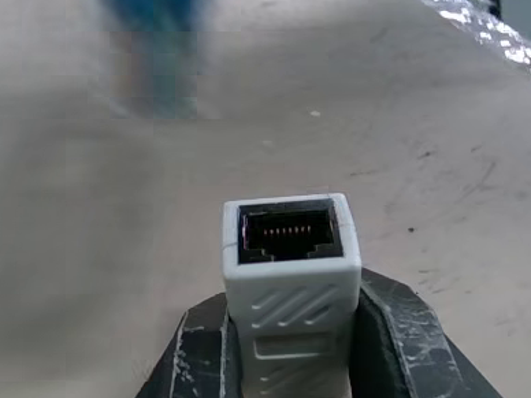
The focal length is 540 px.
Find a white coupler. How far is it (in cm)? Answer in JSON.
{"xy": [292, 293], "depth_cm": 8.0}
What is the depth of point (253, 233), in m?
0.088
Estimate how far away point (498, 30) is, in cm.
21.3
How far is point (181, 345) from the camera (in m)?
0.075
